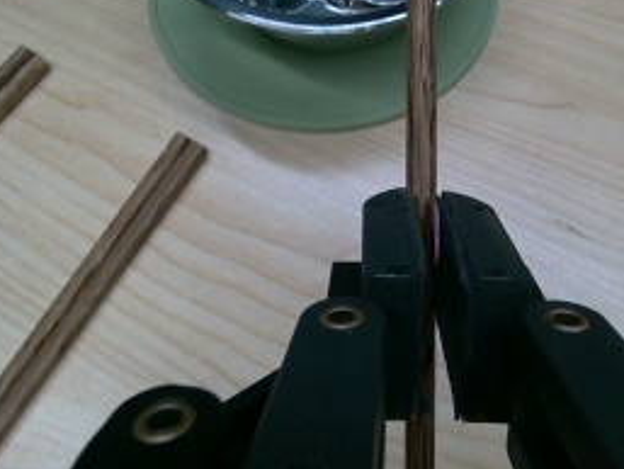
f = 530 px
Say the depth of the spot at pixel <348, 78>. The camera is separated from the spot at pixel <348, 78> by 22.1 cm.
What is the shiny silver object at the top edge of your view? It looks like a shiny metal bowl or dish, only partly in view.
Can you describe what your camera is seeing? My black gripper is holding a thin brown wooden stick over a light wooden table, with more brown sticks lying to the left and a shiny metal dish on a round green plate or mat at the top.
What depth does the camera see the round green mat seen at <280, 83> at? The camera sees the round green mat seen at <280, 83> at a depth of 22.3 cm.
